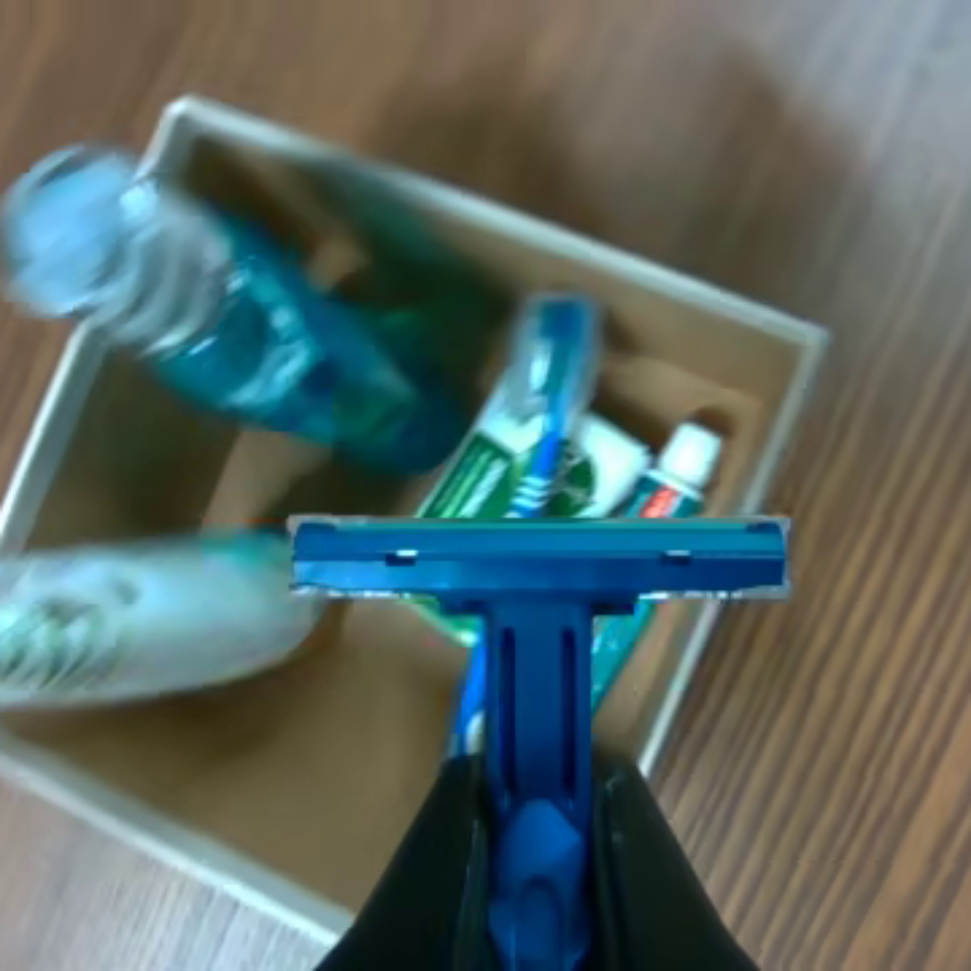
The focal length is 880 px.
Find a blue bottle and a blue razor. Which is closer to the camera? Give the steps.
Blue bottle: pixel (125, 257), depth ~ 15.8 cm
Blue razor: pixel (538, 575), depth ~ 8.4 cm
Depths: 8.4 < 15.8
Closer to the camera: blue razor
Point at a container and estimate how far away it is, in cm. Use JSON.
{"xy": [257, 778], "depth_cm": 28.5}
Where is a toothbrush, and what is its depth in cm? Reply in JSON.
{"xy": [556, 351], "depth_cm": 27.6}
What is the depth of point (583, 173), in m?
0.323
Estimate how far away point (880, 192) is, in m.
0.308
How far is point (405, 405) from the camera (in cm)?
25.1
